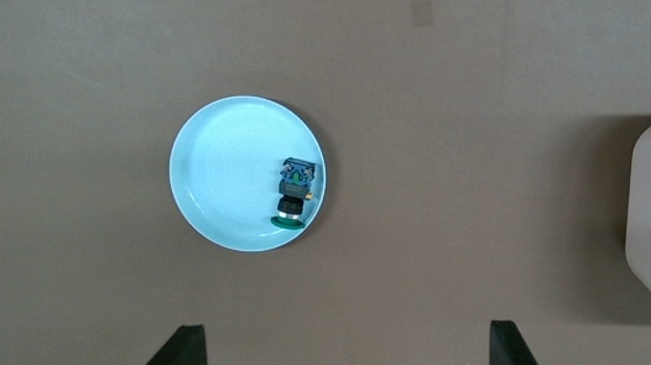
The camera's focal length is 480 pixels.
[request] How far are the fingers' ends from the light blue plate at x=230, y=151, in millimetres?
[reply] Measured from the fingertips, the light blue plate is 441 mm away.
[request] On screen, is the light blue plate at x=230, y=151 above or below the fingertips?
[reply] The light blue plate at x=230, y=151 appears above the fingertips in the image.
